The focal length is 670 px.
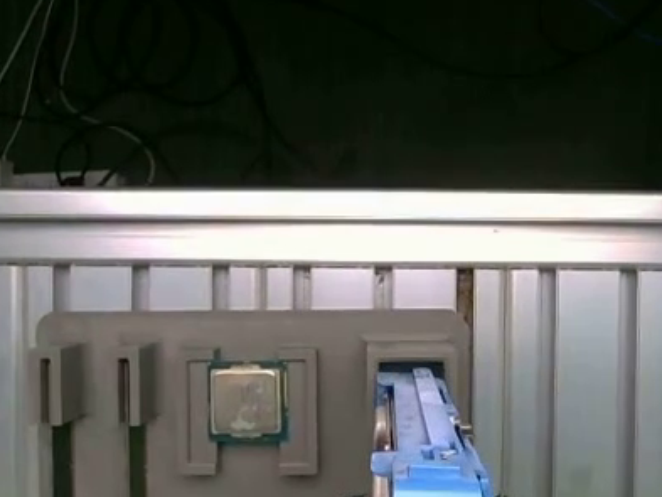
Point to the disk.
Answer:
[413, 422]

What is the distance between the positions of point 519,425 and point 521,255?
3.27 inches

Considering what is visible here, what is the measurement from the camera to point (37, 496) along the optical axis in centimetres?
33.4

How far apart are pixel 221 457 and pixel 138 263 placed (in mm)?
102

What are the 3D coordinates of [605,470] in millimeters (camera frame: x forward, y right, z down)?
(314, 135, 109)

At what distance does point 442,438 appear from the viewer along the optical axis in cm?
16.2

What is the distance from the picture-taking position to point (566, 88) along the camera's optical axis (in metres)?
1.135

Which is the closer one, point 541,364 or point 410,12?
point 541,364

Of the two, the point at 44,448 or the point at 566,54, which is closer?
the point at 44,448

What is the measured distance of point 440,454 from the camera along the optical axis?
152 millimetres

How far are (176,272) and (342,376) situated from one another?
96mm

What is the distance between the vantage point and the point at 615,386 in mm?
315

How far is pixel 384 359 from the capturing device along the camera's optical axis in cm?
29.3

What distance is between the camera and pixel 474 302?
321 millimetres

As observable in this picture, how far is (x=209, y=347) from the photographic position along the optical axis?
1.034ft

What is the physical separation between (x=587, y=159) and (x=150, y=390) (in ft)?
3.291

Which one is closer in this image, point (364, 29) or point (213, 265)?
point (213, 265)

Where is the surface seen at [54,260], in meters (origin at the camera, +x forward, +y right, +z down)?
(0.336, -0.136, 0.006)
